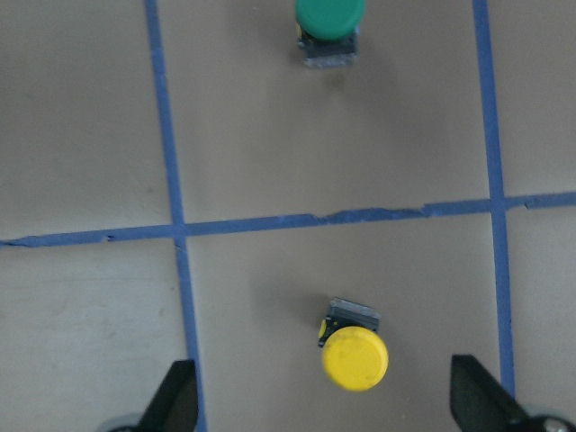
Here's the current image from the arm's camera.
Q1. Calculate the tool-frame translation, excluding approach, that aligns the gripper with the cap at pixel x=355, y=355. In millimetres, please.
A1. right: 27 millimetres, down: 34 millimetres

